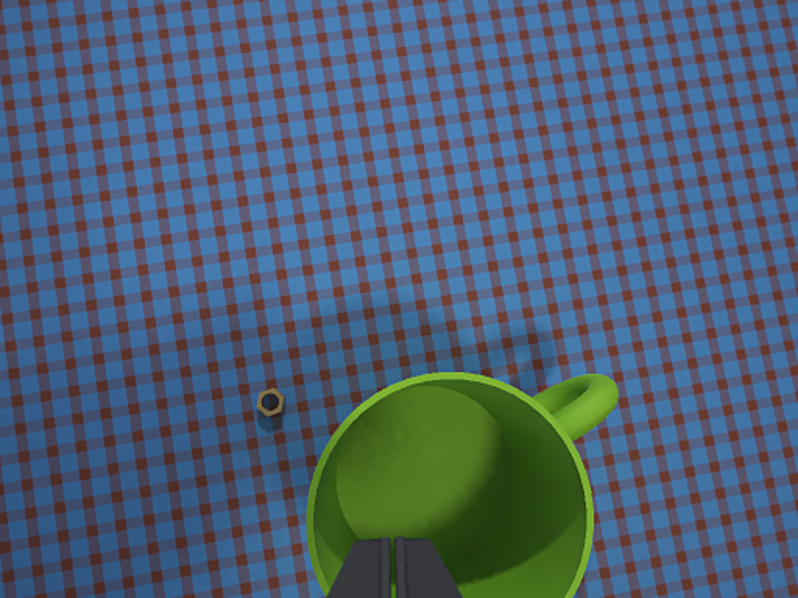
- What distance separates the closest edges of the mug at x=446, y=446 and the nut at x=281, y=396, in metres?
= 0.025
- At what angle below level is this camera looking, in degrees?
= 83
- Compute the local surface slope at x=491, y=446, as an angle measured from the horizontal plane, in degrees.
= 0
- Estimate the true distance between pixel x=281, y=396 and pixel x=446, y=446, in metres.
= 0.067
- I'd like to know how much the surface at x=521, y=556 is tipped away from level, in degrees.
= 86
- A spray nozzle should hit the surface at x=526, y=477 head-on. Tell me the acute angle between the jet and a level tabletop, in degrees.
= 4
